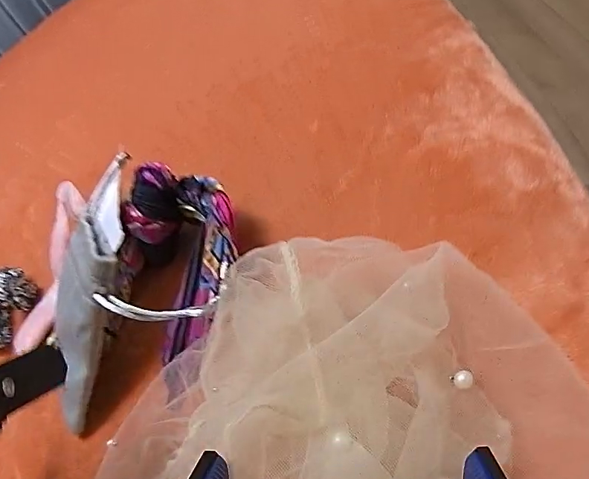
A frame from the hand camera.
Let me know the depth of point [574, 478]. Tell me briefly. Approximately 11.7 centimetres.
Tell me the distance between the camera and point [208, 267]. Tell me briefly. Roughly 21.8 centimetres.
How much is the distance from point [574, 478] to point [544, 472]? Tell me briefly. Roughly 1.1 centimetres in a straight line.
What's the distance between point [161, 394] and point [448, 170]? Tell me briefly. 17.0 centimetres
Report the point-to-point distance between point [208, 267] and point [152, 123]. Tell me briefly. Around 21.0 centimetres.
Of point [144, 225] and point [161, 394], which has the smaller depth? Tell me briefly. Point [161, 394].
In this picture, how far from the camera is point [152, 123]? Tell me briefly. Depth: 37.5 centimetres.
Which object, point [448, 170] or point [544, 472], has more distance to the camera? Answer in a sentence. I'd go with point [448, 170].
